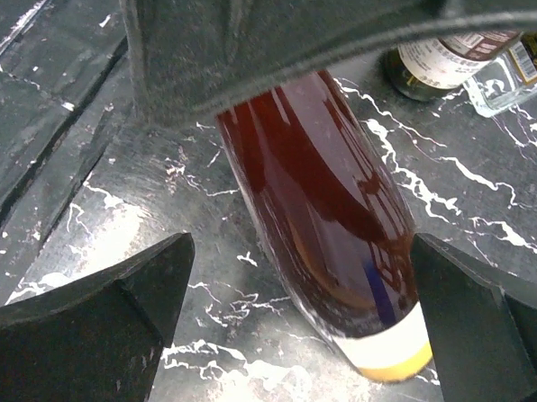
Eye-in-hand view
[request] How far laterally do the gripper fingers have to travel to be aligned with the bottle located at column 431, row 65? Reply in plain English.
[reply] Roughly 10.3 centimeters to the right.
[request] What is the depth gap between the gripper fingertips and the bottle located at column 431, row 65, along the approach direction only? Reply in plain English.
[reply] About 18.9 centimeters, forward only.
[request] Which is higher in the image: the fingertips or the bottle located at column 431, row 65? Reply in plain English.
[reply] In the image, the bottle located at column 431, row 65 appears higher than the fingertips.
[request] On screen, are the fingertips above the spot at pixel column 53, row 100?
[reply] No.
